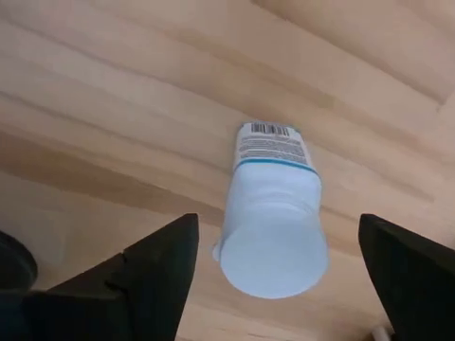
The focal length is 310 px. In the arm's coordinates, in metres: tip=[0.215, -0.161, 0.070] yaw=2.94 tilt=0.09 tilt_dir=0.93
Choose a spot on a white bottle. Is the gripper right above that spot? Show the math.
White bottle: at (270, 227)
Where the gripper would land: (281, 224)
Error right in the picture ≈ -0.004 m
Error up in the picture ≈ 0.003 m
Picture right, in the arm's axes = (cos(yaw), sin(yaw)) = (cos(2.94), sin(2.94)) = (-0.980, 0.200)
Picture up, in the arm's axes = (-sin(yaw), cos(yaw)) = (-0.200, -0.980)
Move = error right × picture right + error up × picture up = -0.004 × (-0.980, 0.200) + 0.003 × (-0.200, -0.980) = (0.003, -0.004) m
Target = tip + move = (0.215, -0.161) + (0.003, -0.004) = (0.218, -0.165) m
Distance to move = √(0.003² + (-0.004)²) = 0.005 m
Lined up (within 0.02 m)? 0.005 < 0.02, so yes
